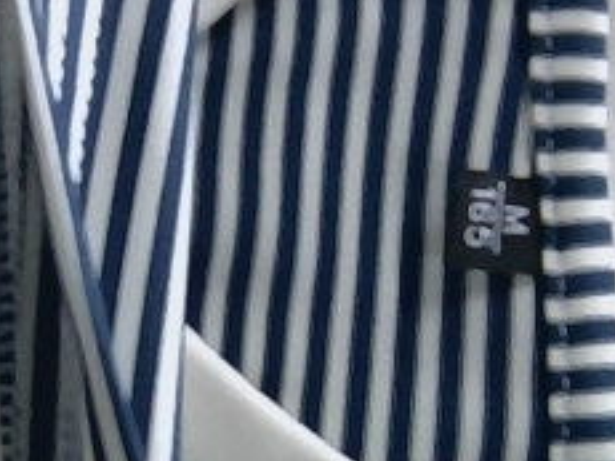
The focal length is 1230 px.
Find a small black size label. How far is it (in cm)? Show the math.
Location: (491, 206)
Edge pixels: (493, 174), (493, 270)
Size in pixels = 270 - 174 = 96 px
Real size ≈ 1.3 cm
Depth = focal length * real size / size in pixels = 1230 * 1.3 / 96 = 16.7 cm
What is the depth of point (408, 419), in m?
0.170
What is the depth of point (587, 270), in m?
0.171
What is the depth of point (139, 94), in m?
0.158
